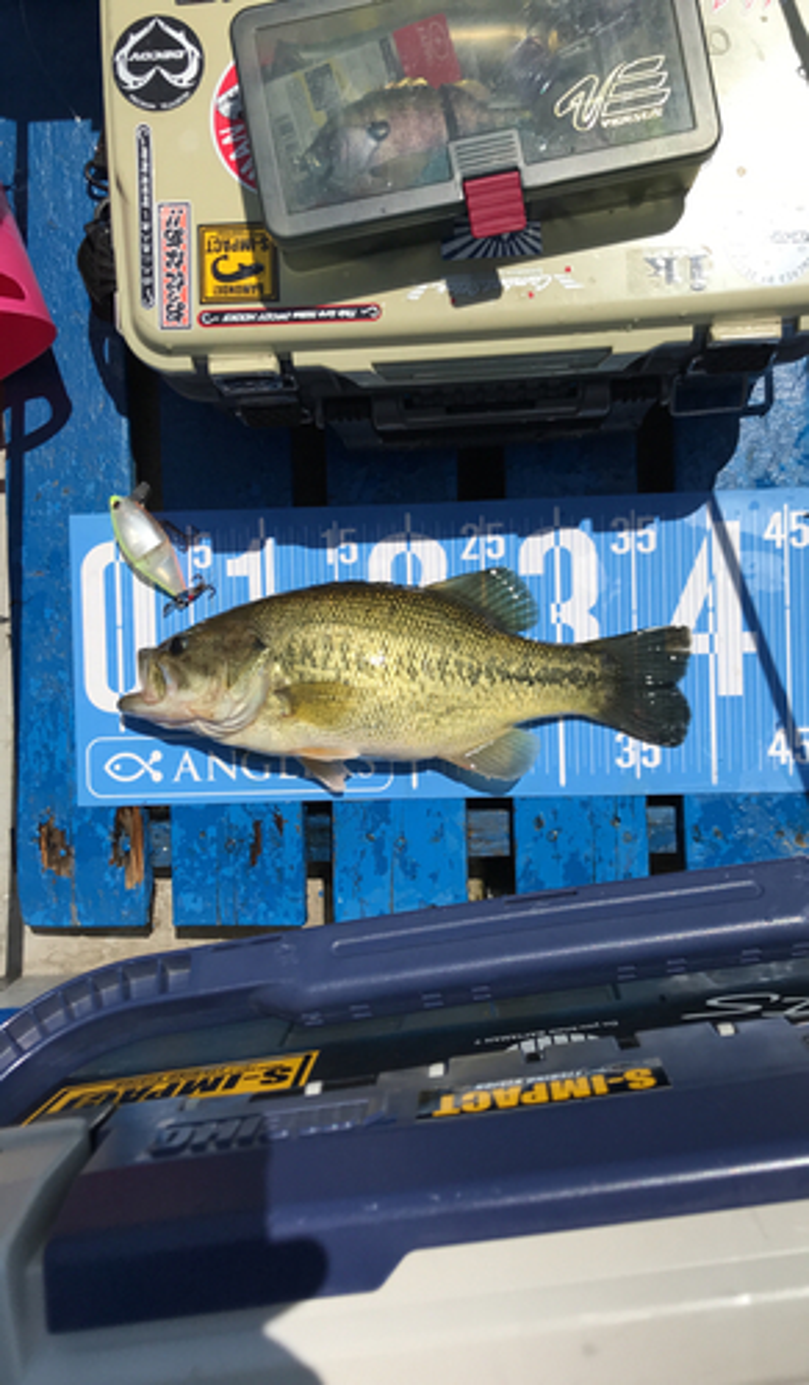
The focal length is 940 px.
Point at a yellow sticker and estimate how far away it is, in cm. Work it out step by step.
Pixel: (184, 1084)
Edges: (29, 1117), (311, 1067)
Size in pixels = sqrt((311 - 29)^2 + (1117 - 1067)^2) = 286 px
Physical size: about 13.1 cm
Depth = focal length * physical size / size in pixels = 940 * 13.1 / 286 = 43.1 cm
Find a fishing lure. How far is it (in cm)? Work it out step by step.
Pixel: (153, 549)
Edges: (117, 497), (189, 605)
Size in pixels = sqrt((189 - 117)^2 + (605 - 497)^2) = 130 px
Physical size: about 9.1 cm
Depth = focal length * physical size / size in pixels = 940 * 9.1 / 130 = 65.8 cm
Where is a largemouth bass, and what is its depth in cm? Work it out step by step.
Pixel: (403, 680)
Edges: (142, 674), (680, 674)
Size in pixels = 680 - 142 = 538 px
Physical size: about 35.4 cm
Depth = focal length * physical size / size in pixels = 940 * 35.4 / 538 = 61.9 cm
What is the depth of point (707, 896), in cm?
44.8
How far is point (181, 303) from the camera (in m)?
0.502
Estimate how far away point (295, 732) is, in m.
0.626
